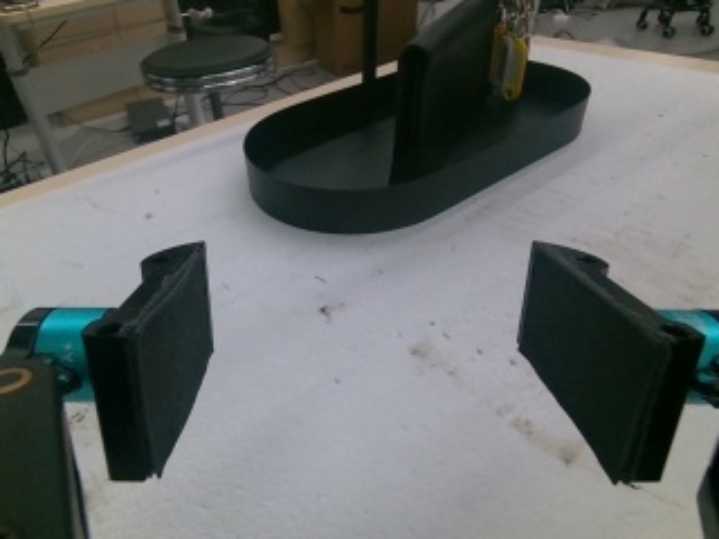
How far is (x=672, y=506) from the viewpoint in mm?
166

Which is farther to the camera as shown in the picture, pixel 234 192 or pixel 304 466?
pixel 234 192

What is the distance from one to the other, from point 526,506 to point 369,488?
52 mm

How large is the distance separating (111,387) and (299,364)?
0.486 ft

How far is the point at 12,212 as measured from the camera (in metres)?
0.33

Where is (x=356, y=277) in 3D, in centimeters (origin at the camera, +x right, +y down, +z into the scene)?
(-0.2, 0.4, 26.2)

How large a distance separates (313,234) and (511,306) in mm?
121

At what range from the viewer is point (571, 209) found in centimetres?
30.9

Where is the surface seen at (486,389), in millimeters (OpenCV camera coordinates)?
(51, 49, 203)

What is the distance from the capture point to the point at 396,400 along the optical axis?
0.20 meters

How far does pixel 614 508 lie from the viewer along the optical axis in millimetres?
165

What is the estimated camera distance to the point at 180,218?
0.32 metres

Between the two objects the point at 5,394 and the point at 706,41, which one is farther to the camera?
the point at 706,41

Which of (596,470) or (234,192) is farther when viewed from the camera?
(234,192)

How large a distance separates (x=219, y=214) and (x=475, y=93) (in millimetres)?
225

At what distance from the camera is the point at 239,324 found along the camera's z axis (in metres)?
0.24

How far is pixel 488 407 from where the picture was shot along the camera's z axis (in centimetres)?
19.6

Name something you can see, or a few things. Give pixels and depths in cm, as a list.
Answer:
- black oval tray (342,201): 27.8 cm
